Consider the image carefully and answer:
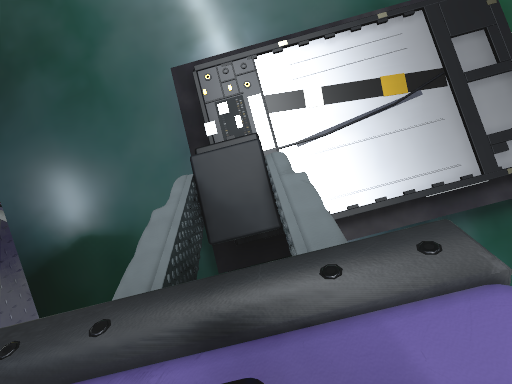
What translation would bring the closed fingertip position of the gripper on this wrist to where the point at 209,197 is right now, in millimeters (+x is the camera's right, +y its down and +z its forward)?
(-13, 8, -12)

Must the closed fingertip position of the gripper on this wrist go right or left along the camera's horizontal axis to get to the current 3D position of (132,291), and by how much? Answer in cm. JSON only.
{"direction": "left", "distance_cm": 2.4}

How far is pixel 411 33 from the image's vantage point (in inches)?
8.77

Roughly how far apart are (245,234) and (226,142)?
59 millimetres

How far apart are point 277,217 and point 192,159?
5.5 cm

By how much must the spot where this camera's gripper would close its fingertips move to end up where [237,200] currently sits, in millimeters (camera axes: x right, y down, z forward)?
(2, 9, -13)

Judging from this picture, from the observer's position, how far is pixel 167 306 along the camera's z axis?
0.07 meters

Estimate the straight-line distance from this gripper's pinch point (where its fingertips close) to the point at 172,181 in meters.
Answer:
0.08

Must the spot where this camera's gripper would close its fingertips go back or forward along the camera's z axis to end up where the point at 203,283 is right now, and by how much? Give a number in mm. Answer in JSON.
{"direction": "back", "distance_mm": 111}

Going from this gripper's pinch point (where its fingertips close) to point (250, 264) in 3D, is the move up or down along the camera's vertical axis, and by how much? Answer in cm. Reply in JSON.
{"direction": "down", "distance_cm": 5.3}

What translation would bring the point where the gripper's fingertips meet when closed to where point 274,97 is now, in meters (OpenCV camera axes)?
(0.025, -0.060, 0.038)

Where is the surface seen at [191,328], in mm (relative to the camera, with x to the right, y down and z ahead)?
(-12, 26, 63)

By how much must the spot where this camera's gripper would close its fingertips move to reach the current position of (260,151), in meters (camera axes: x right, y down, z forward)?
(0.014, -0.017, -0.010)

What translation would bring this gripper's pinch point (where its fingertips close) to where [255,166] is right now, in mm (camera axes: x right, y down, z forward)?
(12, -9, -11)

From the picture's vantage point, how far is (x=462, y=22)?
0.717 feet

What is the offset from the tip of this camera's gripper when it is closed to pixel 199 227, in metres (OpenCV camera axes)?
(-0.015, 0.022, -0.026)

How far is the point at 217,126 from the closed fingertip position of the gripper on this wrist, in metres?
0.06

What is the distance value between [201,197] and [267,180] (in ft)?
0.12

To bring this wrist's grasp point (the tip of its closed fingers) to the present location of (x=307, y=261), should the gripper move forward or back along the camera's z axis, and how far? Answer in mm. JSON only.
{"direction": "back", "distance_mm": 112}

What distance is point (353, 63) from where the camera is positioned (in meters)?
0.22
